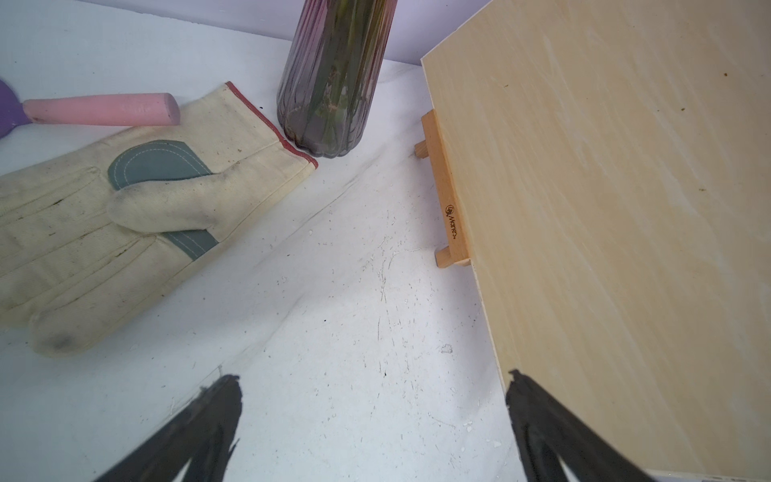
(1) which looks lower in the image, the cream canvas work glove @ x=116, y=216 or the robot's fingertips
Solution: The robot's fingertips.
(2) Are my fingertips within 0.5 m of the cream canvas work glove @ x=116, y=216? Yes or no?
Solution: Yes.
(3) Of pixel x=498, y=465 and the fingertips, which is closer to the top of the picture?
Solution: The fingertips.
